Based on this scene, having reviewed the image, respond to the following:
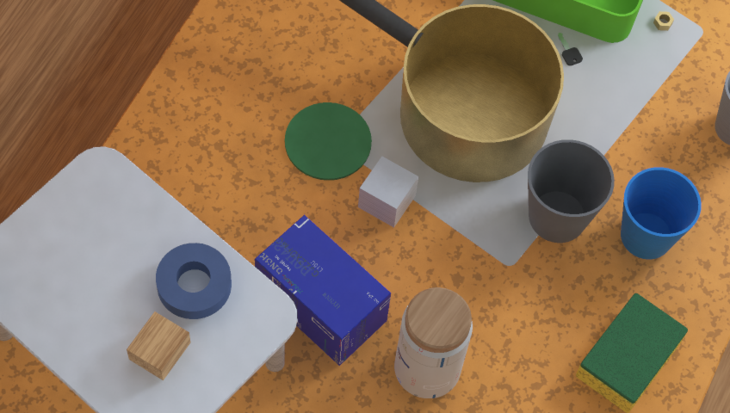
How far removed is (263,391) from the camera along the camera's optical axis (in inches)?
64.20

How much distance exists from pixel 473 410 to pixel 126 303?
0.372 m

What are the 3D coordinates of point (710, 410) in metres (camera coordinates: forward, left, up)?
(2.330, -0.500, -0.296)

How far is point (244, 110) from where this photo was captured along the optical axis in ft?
5.821

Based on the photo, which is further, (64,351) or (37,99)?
(37,99)

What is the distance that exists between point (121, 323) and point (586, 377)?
0.474m

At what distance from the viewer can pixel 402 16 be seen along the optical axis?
1838 millimetres

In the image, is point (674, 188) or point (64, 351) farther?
point (674, 188)

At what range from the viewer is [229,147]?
1.753 meters

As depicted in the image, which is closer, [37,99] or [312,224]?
[312,224]

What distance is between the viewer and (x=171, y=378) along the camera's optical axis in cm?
148.5

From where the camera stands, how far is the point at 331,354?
1.637 m

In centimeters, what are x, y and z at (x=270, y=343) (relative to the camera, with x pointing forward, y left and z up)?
(150.4, 8.8, -12.8)

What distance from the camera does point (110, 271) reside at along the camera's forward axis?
1529 mm

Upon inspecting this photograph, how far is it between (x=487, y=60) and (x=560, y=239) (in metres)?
0.236

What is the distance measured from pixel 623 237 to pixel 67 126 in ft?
2.262

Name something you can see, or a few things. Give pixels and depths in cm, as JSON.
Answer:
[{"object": "box", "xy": [325, 289], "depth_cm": 160.2}, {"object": "sponge", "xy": [631, 352], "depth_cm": 162.8}]

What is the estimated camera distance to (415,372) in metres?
1.574
